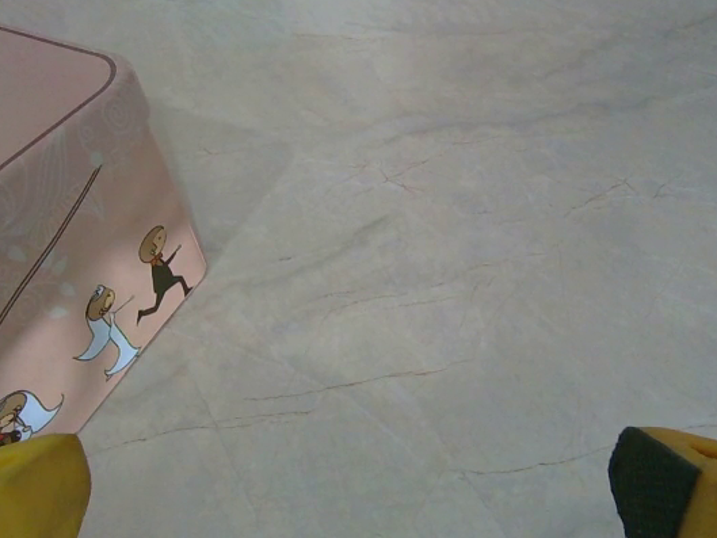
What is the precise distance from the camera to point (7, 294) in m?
0.126

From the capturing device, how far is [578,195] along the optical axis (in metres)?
0.222

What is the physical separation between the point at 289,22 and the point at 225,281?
19.7 centimetres

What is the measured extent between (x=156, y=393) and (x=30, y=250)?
67mm

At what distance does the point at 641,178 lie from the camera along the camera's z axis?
0.743 feet

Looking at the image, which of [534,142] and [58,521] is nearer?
[58,521]

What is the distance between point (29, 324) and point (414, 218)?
14.0 cm

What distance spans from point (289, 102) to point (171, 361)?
0.493ft

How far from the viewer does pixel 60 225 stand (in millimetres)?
133

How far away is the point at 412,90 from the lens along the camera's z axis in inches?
10.70

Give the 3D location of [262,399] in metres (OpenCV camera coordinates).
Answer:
(-0.031, 0.042, 0.172)

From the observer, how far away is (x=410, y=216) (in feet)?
0.717

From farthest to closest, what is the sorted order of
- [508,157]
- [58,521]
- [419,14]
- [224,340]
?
[419,14] > [508,157] > [224,340] > [58,521]

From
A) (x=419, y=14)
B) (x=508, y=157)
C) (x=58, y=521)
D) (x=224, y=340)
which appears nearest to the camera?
(x=58, y=521)

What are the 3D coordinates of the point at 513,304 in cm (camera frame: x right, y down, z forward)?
(5.5, 1.2, 19.0)

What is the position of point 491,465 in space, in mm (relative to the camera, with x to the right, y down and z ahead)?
(39, 57, 157)

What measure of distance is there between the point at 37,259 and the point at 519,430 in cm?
14.3

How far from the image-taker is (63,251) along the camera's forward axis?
13.7cm

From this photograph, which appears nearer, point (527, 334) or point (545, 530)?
point (545, 530)

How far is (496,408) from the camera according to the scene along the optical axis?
16.7 cm

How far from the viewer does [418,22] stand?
31.5 centimetres

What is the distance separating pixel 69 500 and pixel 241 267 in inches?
4.89

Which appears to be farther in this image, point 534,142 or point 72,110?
point 534,142
